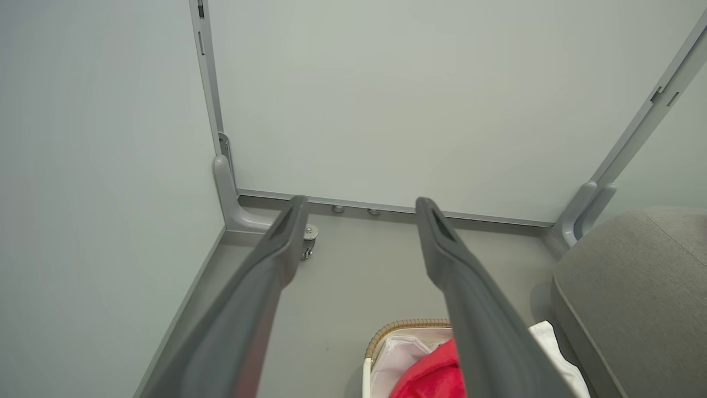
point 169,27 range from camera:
0.34 m.
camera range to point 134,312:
0.34 m.
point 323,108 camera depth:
0.60 m.
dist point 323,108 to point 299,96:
0.06 m.
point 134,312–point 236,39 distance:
0.49 m.
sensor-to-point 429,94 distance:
0.59 m.
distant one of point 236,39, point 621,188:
Point 621,188.
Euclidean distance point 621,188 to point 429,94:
0.65 m.
